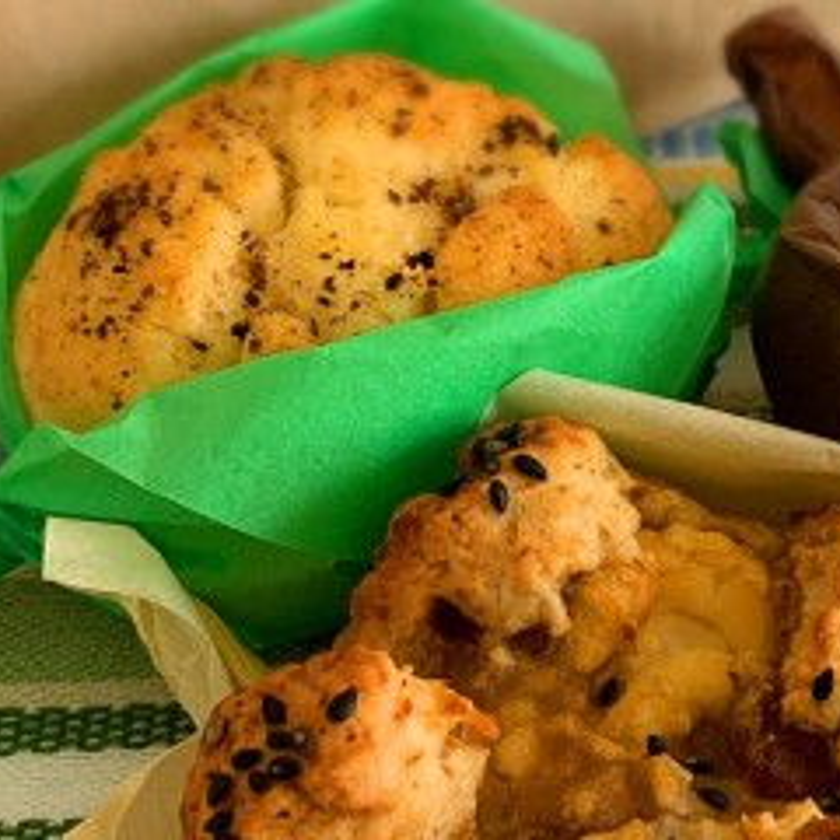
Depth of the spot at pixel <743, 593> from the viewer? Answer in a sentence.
I'd say 42.6 centimeters.
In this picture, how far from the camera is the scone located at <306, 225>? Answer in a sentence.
The scone located at <306, 225> sits about 45.5 centimeters away.
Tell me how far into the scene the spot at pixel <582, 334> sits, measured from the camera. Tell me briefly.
Depth: 44.8 centimeters.
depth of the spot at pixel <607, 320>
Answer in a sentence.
I'd estimate 45.0 centimeters.
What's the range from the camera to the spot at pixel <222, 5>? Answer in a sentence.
It's roughly 51.1 centimeters from the lens.
